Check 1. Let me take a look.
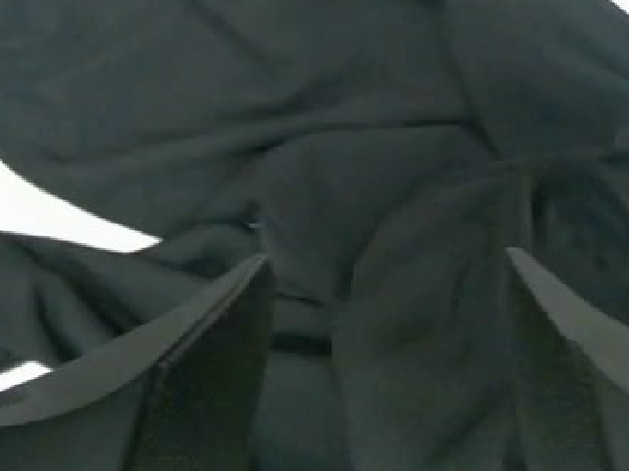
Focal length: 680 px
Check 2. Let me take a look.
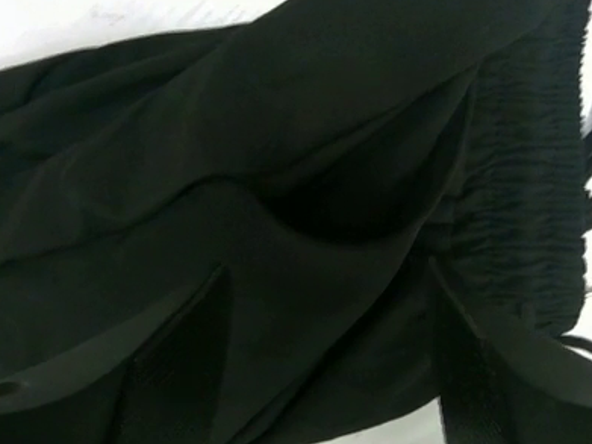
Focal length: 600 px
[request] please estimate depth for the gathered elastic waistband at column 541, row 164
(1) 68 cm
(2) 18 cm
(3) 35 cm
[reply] (2)
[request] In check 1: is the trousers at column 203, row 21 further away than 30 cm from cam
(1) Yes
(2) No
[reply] (1)
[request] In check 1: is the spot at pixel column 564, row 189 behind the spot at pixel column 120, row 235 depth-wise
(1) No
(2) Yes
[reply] (1)
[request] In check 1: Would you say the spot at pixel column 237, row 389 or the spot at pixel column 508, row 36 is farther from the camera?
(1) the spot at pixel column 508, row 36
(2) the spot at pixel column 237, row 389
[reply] (1)
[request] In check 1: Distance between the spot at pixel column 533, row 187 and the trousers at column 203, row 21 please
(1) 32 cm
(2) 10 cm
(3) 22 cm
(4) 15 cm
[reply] (3)
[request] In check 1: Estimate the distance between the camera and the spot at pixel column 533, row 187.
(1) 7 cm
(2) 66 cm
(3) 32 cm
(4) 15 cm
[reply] (3)
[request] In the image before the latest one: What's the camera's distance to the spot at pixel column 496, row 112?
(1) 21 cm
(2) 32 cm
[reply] (2)
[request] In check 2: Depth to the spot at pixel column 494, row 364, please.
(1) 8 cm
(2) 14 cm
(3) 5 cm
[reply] (1)
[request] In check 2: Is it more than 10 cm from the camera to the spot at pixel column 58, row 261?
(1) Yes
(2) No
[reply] (1)
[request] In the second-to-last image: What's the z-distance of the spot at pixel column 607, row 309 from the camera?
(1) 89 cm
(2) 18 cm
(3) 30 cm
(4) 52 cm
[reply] (3)
